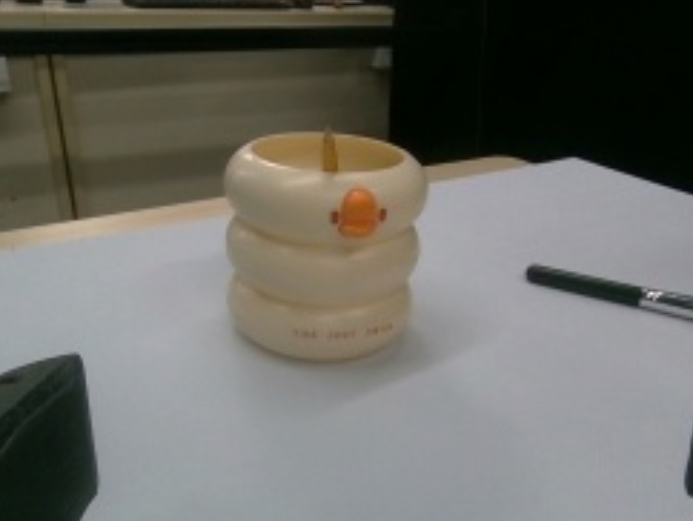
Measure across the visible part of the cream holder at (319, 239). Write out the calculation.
True size ≈ 9.6 cm
Edge pixels: (227, 246), (416, 246)
Apparent size = 416 - 227 = 189 px
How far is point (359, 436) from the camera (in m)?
0.277
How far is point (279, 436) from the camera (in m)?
0.274
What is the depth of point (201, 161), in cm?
163.4
